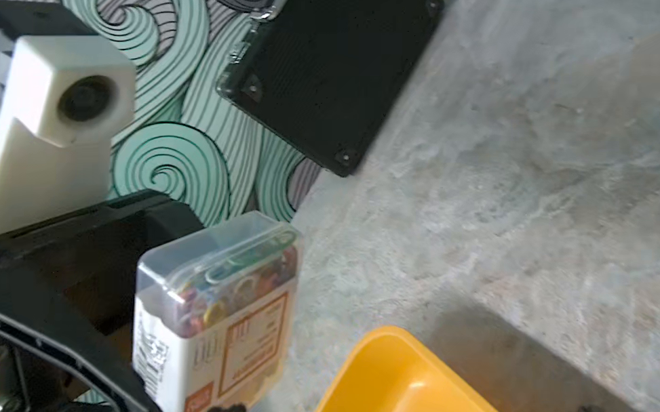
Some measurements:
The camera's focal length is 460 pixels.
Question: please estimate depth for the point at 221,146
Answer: 0.708 m or so.

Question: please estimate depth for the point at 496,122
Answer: 0.484 m or so.

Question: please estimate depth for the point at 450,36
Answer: 0.621 m or so.

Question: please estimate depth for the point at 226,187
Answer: 0.727 m or so.

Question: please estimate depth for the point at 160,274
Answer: 0.139 m or so.

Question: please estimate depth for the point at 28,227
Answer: 0.201 m or so.

